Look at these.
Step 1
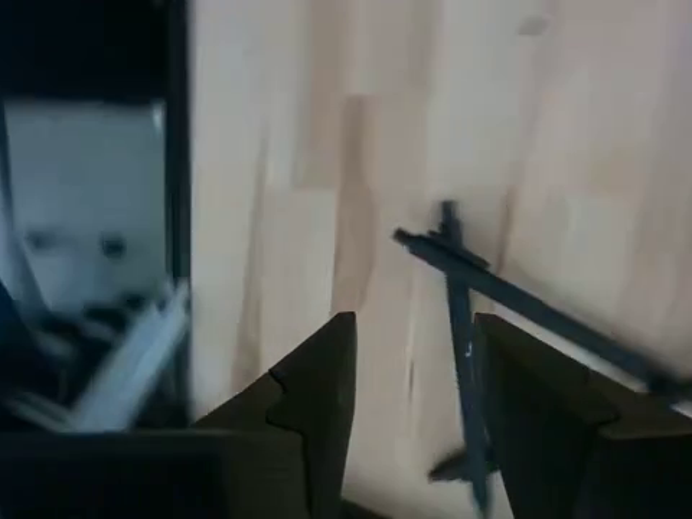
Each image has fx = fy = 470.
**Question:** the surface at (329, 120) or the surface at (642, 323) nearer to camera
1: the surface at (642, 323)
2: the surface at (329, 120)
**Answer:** 1: the surface at (642, 323)

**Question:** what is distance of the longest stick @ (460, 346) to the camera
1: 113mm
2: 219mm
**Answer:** 2: 219mm

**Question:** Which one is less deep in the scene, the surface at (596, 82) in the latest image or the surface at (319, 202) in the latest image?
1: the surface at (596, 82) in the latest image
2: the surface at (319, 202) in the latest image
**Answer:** 1: the surface at (596, 82) in the latest image

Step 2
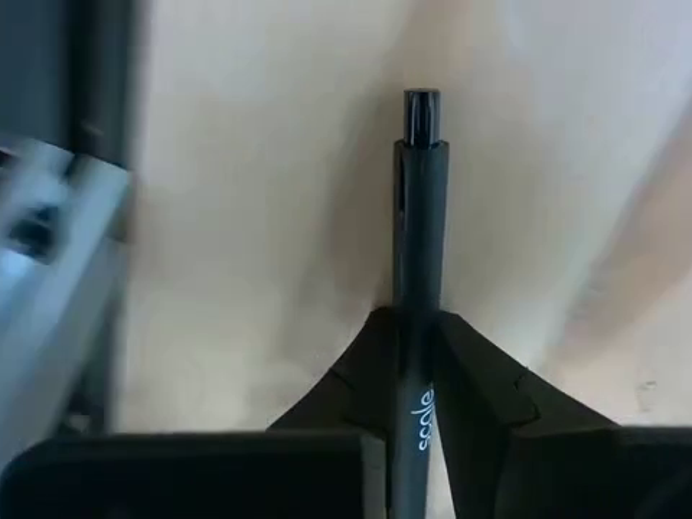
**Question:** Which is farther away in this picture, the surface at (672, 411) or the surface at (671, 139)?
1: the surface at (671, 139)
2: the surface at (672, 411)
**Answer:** 2: the surface at (672, 411)

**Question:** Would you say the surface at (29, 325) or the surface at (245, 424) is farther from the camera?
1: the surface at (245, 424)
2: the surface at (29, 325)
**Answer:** 1: the surface at (245, 424)

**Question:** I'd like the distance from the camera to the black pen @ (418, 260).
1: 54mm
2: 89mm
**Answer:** 2: 89mm

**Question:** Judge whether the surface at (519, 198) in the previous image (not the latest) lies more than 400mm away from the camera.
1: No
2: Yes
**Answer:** 1: No

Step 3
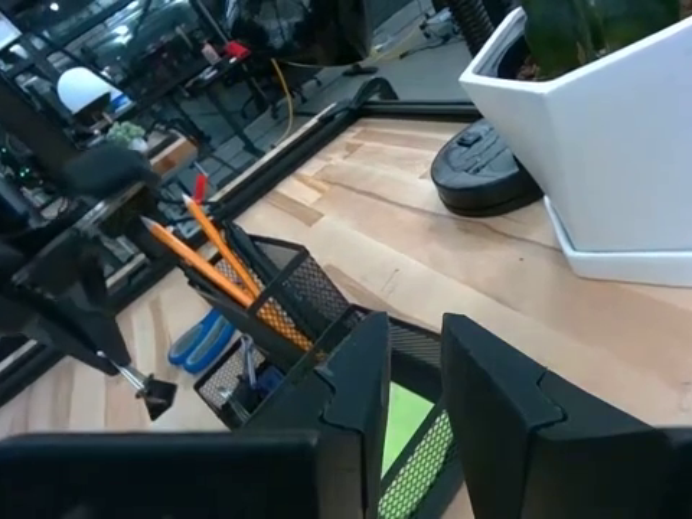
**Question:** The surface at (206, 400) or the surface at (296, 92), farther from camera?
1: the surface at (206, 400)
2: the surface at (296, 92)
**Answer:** 2: the surface at (296, 92)

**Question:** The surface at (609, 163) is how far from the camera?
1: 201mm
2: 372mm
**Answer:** 1: 201mm

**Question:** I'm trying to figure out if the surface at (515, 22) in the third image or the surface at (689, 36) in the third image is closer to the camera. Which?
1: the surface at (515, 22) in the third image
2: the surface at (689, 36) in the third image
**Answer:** 2: the surface at (689, 36) in the third image

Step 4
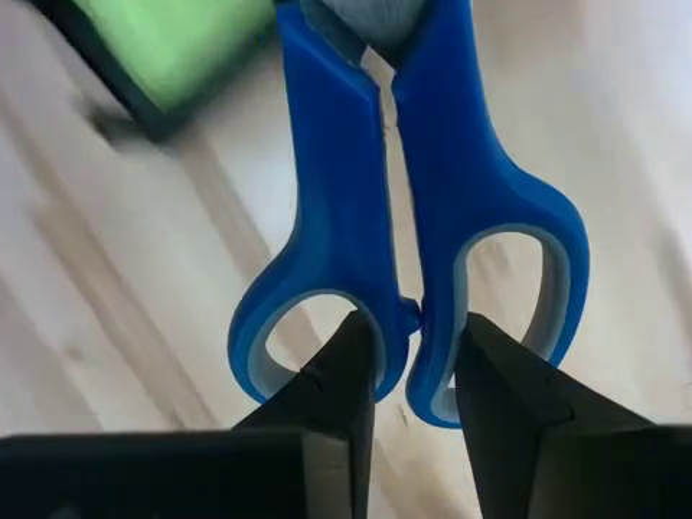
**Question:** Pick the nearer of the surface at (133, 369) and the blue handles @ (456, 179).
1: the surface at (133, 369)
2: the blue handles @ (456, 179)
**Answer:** 2: the blue handles @ (456, 179)

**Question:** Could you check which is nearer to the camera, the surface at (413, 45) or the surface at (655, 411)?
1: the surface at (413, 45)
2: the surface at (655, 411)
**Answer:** 1: the surface at (413, 45)

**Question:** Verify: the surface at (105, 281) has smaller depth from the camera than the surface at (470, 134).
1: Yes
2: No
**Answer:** 2: No

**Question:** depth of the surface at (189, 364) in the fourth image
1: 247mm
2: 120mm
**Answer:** 1: 247mm

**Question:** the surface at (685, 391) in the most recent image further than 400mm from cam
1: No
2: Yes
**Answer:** 1: No

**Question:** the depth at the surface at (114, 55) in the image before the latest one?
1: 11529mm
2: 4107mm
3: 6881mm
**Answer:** 2: 4107mm

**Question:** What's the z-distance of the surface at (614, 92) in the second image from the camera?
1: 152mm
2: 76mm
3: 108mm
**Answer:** 2: 76mm

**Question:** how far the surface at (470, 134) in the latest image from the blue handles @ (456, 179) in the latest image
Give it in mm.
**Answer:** 8mm

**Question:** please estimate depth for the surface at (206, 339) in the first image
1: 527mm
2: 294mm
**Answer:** 2: 294mm

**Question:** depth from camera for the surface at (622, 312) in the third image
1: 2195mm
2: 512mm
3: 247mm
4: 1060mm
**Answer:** 3: 247mm

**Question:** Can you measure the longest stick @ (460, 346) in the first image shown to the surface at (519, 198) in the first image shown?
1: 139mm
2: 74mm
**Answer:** 2: 74mm

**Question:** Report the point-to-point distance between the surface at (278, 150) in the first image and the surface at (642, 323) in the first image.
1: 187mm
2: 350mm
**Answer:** 1: 187mm

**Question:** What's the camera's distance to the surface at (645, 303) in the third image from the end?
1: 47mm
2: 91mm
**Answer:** 2: 91mm

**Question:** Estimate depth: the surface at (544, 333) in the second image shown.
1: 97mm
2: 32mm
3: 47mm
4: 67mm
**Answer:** 1: 97mm

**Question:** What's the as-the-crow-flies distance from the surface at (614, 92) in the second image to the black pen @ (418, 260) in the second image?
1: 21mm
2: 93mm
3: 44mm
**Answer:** 3: 44mm

